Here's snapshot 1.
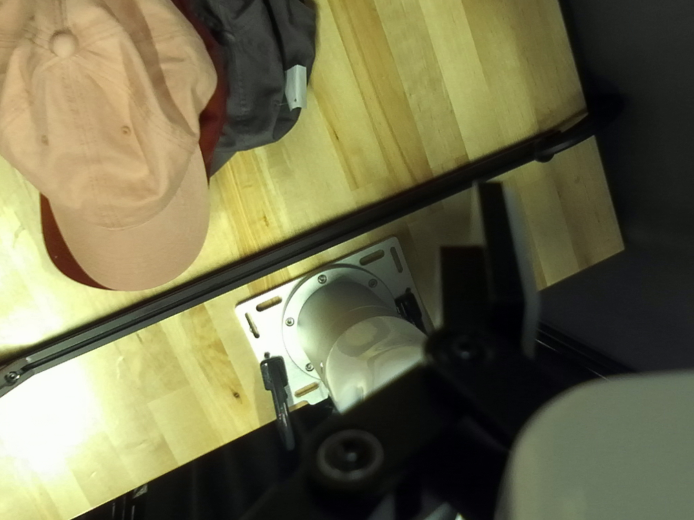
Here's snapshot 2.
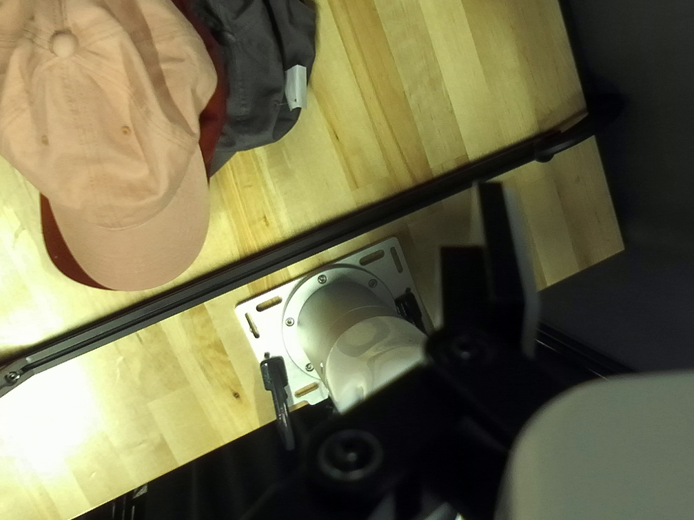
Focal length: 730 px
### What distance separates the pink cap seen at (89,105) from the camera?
0.544 metres.

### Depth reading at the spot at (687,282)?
0.768 metres.

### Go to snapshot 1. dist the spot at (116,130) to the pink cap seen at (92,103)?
0.025 metres.

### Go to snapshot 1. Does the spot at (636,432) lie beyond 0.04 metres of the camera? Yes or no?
Yes.

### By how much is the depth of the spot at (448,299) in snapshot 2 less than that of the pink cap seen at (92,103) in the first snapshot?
0.422 metres.

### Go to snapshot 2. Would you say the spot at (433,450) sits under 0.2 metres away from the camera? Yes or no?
Yes.

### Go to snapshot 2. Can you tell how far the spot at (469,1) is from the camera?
0.734 metres.

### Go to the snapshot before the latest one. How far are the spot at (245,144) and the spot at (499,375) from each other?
0.587 metres.

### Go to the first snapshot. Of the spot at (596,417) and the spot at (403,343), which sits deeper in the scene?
The spot at (403,343).

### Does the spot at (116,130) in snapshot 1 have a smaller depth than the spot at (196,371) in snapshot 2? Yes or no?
Yes.

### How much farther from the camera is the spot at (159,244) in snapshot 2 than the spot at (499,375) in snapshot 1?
0.522 metres.

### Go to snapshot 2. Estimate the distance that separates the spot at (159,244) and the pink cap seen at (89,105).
0.129 metres.

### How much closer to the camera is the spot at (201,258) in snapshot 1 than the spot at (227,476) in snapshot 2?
0.350 metres.

